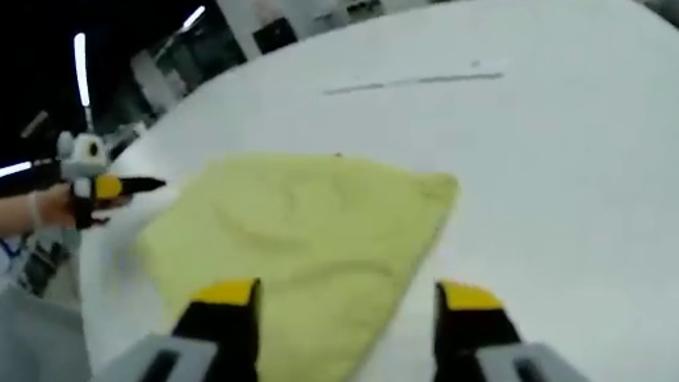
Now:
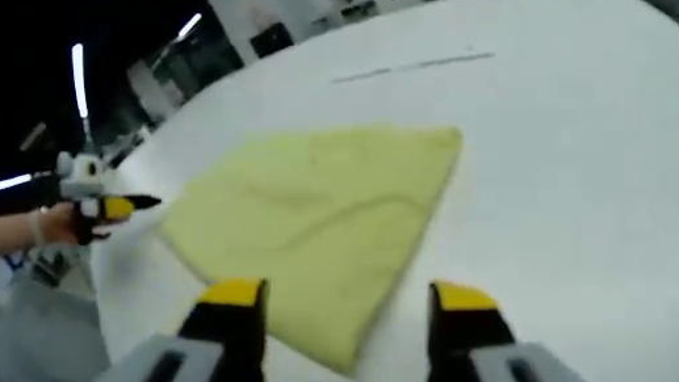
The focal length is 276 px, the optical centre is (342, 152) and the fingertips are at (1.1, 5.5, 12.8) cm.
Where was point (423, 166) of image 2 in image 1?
[408, 222]
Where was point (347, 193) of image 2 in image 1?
[326, 241]
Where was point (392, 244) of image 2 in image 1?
[370, 308]
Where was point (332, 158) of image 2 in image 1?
[313, 194]
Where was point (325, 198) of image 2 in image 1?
[303, 242]
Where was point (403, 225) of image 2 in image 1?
[381, 294]
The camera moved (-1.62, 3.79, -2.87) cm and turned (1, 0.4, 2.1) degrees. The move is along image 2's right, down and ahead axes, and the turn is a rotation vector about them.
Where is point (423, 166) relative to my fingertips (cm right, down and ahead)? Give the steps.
Same point in image 1: (408, 222)
Lens distortion: small
Corrected for the turn = (408, 222) rotated by (-1, -0.4, -2.1) degrees = (409, 225)
Shift in y = 225 - 166 = 59 px
Pixels from centre = 225 - 152 = 73 px
Depth = (focal length · move down - pixels from centre · move ahead) / shift = (276 · 3.79 - 73 · (-2.87)) / 59 = (1046.04 - (-209.51)) / 59 = 1255.55 / 59 = 21.3 cm
Right of the camera ≈ 6.5 cm
Down from the camera ≈ 1.1 cm
Offset = (right, down, depth) - fingertips = (6.5, 1.1, 21.3) - (1.1, 5.5, 12.8) = (5.4, -4.4, 8.5) cm
Is that point where the fingertips would close? no
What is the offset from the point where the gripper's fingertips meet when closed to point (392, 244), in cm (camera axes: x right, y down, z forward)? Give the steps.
Same point in image 1: (370, 308)
Lens distortion: too large to triangulate
Estimated depth ≈ 17.0 cm
Right of the camera ≈ 3.2 cm
Down from the camera ≈ 6.0 cm
Offset = (right, down, depth) - fingertips = (3.2, 6.0, 17.0) - (1.1, 5.5, 12.8) = (2.1, 0.5, 4.2) cm
Is that point where the fingertips would close? no
